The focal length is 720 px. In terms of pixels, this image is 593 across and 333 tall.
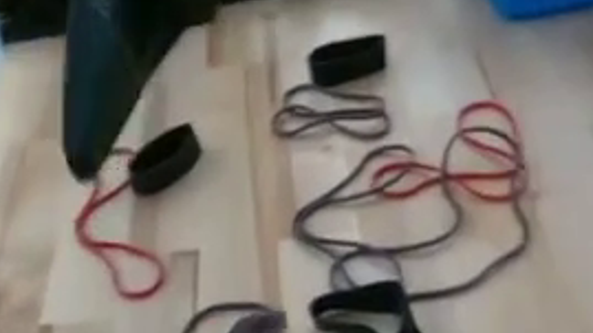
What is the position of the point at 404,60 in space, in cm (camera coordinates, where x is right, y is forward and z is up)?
(6.9, 51.3, 6.9)

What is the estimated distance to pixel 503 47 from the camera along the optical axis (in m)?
0.51

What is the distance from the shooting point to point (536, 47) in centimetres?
50.5

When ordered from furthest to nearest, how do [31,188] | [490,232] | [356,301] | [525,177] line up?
1. [31,188]
2. [525,177]
3. [490,232]
4. [356,301]

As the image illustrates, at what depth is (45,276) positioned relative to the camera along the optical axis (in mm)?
388

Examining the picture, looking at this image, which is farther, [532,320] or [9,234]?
[9,234]

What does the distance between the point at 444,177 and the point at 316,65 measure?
12.6 cm

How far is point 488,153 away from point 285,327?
162mm

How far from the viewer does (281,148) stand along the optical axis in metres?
0.46

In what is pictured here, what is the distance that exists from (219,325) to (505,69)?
0.843ft

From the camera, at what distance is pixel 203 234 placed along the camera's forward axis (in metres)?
0.40

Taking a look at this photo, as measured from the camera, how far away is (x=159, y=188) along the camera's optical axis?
1.426 feet

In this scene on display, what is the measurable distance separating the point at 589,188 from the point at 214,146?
212 mm

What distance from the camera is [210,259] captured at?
0.39m

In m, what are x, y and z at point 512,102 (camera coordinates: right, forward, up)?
(0.125, 0.465, 0.036)

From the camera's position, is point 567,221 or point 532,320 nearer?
point 532,320

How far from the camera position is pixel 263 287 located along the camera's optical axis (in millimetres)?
369

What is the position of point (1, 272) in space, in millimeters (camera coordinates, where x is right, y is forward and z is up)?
(-173, 394, -61)

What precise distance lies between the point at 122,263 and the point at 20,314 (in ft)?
0.21

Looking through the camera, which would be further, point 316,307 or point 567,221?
point 567,221

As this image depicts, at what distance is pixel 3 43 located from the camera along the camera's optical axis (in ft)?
1.97

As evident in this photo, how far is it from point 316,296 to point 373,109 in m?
0.15

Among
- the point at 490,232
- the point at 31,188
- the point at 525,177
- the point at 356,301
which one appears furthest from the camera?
the point at 31,188
